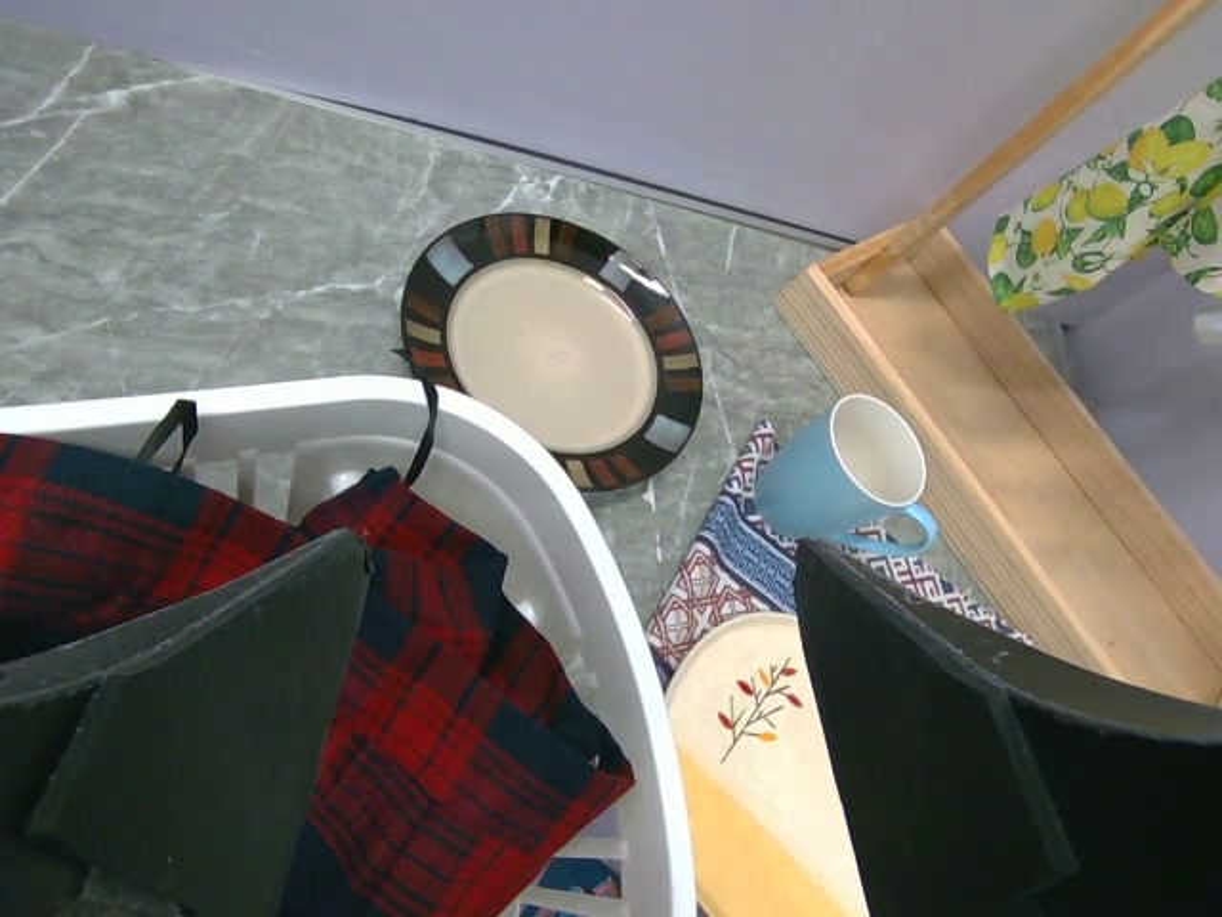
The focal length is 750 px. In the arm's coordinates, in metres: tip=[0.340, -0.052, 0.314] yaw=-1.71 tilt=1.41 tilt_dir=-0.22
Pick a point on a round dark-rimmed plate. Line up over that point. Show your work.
Round dark-rimmed plate: pixel (531, 316)
Spot straight below the gripper: (422, 691)
Error right in the image: about 0.071 m
Error up in the image: about 0.302 m
Image right, in the arm's axes = (cos(yaw), sin(yaw)) = (cos(-1.71), sin(-1.71)) = (-0.139, -0.990)
Image up, in the arm's axes = (-sin(yaw), cos(yaw)) = (0.990, -0.139)
Move = error right * image right + error up * image up = 0.071 * (-0.139, -0.990) + 0.302 * (0.990, -0.139) = (0.289, -0.112) m
Goal = tip + move = (0.340, -0.052) + (0.289, -0.112) = (0.629, -0.164) m
Distance to move = sqrt(0.289^2 + (-0.112)^2) = 0.310 m
Lined up already (within 0.02 m)? 0.310 >= 0.02, so no
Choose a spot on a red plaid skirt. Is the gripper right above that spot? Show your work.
Red plaid skirt: pixel (468, 763)
Spot straight below the gripper: (422, 691)
Error right in the image: about 0.019 m
Error up in the image: about -0.022 m
Image right, in the arm's axes = (cos(yaw), sin(yaw)) = (cos(-1.71), sin(-1.71)) = (-0.139, -0.990)
Image up, in the arm's axes = (-sin(yaw), cos(yaw)) = (0.990, -0.139)
Move = error right * image right + error up * image up = 0.019 * (-0.139, -0.990) + (-0.022) * (0.990, -0.139) = (-0.024, -0.016) m
Goal = tip + move = (0.340, -0.052) + (-0.024, -0.016) = (0.316, -0.068) m
Distance to move = sqrt((-0.024)^2 + (-0.016)^2) = 0.029 m
Lined up (within 0.02 m)? 0.029 >= 0.02, so no
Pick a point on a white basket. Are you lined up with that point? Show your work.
White basket: pixel (340, 428)
Spot straight below the gripper: (422, 691)
Error right in the image: about -0.045 m
Error up in the image: about 0.103 m
Image right, in the arm's axes = (cos(yaw), sin(yaw)) = (cos(-1.71), sin(-1.71)) = (-0.139, -0.990)
Image up, in the arm's axes = (-sin(yaw), cos(yaw)) = (0.990, -0.139)
Move = error right * image right + error up * image up = -0.045 * (-0.139, -0.990) + 0.103 * (0.990, -0.139) = (0.108, 0.030) m
Goal = tip + move = (0.340, -0.052) + (0.108, 0.030) = (0.448, -0.022) m
Distance to move = sqrt(0.108^2 + 0.030^2) = 0.112 m
Lined up (within 0.02 m)? 0.112 >= 0.02, so no
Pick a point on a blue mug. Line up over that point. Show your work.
Blue mug: pixel (821, 469)
Spot straight below the gripper: (422, 691)
Error right in the image: about 0.256 m
Error up in the image: about 0.184 m
Image right, in the arm's axes = (cos(yaw), sin(yaw)) = (cos(-1.71), sin(-1.71)) = (-0.139, -0.990)
Image up, in the arm's axes = (-sin(yaw), cos(yaw)) = (0.990, -0.139)
Move = error right * image right + error up * image up = 0.256 * (-0.139, -0.990) + 0.184 * (0.990, -0.139) = (0.147, -0.279) m
Goal = tip + move = (0.340, -0.052) + (0.147, -0.279) = (0.487, -0.331) m
Distance to move = sqrt(0.147^2 + (-0.279)^2) = 0.315 m
Lined up already (within 0.02 m)? 0.315 >= 0.02, so no
